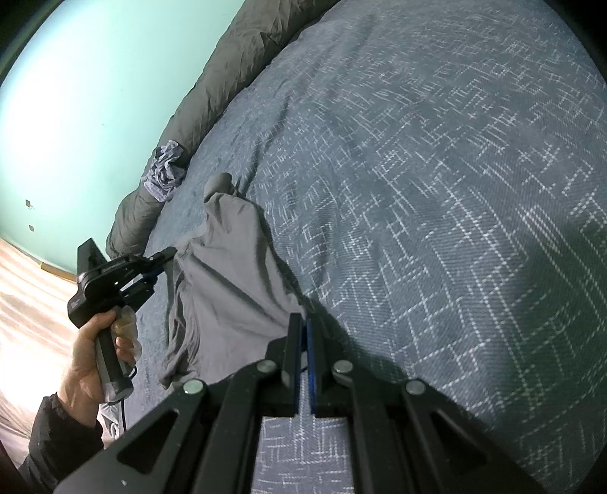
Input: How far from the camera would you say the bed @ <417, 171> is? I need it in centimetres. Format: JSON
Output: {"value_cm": 10.0}
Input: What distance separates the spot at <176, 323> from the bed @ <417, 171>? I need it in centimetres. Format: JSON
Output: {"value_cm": 26.7}
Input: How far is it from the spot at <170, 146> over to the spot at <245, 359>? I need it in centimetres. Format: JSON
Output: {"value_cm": 85.9}
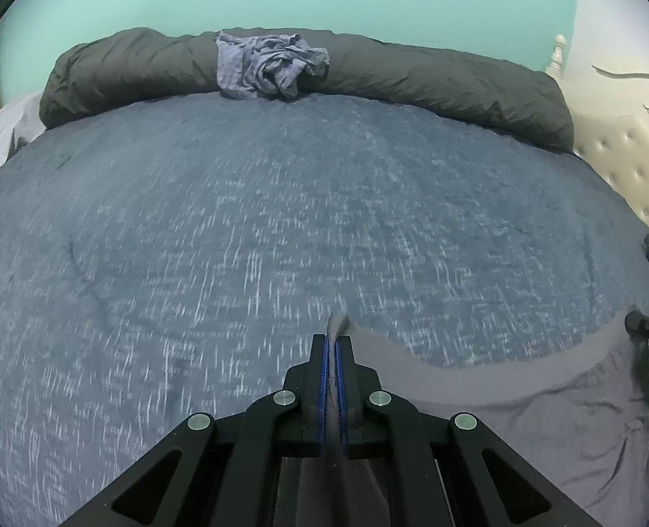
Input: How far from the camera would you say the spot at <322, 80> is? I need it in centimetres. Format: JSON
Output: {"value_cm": 54.5}
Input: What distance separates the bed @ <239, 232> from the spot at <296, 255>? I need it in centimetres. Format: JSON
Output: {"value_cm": 5.0}
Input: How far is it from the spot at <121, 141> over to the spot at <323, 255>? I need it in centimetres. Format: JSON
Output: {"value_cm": 42.3}
